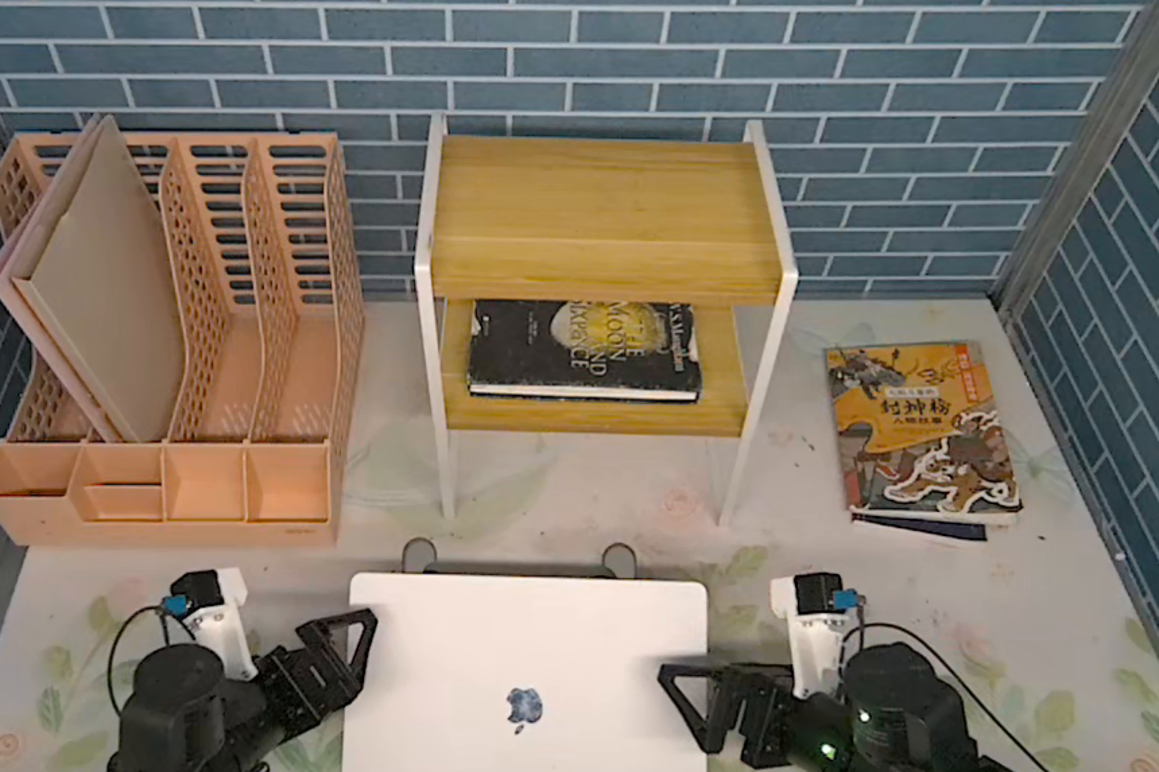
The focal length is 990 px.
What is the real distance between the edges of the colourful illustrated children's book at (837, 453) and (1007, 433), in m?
0.183
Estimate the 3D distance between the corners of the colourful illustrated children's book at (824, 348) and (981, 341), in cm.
17.4
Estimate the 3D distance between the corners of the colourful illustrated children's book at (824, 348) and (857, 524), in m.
0.233
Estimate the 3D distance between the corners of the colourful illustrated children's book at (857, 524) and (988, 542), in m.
0.132
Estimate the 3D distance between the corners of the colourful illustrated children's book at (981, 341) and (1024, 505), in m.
0.212
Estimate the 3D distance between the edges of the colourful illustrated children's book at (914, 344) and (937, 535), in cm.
23.7
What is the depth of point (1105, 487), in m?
1.097
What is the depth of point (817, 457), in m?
1.089
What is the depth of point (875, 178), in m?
1.135
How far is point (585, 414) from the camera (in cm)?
91.6
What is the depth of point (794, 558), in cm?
100.8
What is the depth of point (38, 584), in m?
0.986
